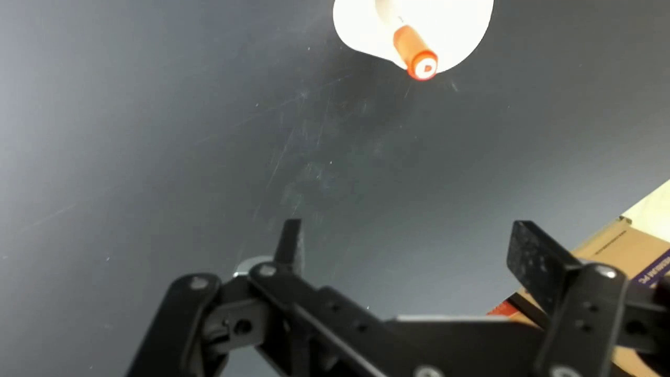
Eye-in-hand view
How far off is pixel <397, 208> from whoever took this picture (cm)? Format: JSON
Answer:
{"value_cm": 42}
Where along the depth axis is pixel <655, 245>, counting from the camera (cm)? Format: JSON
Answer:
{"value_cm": 159}
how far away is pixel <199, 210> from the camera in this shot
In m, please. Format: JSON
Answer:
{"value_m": 0.34}
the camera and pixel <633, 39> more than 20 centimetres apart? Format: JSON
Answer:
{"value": true}
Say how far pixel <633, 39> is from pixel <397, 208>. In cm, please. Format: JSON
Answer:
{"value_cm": 35}
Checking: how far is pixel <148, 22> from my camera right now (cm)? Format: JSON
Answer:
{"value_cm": 29}
